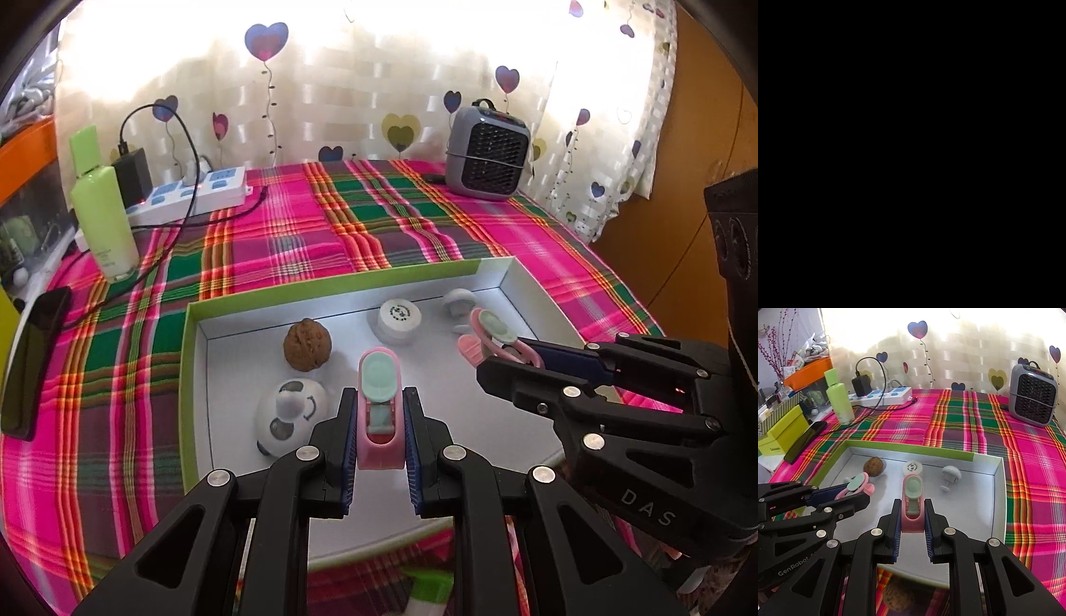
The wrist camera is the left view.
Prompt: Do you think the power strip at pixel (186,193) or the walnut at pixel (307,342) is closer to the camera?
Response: The walnut is in front.

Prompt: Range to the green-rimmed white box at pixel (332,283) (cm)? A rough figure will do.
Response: Its depth is about 17 centimeters.

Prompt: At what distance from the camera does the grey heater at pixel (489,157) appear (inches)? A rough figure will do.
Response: 13 inches, roughly.

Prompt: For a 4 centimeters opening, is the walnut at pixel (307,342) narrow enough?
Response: yes

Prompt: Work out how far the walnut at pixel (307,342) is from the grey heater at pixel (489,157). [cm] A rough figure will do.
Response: Close to 33 centimeters.

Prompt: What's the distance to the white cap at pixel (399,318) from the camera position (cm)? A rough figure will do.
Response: The white cap at pixel (399,318) sits about 18 centimeters away.

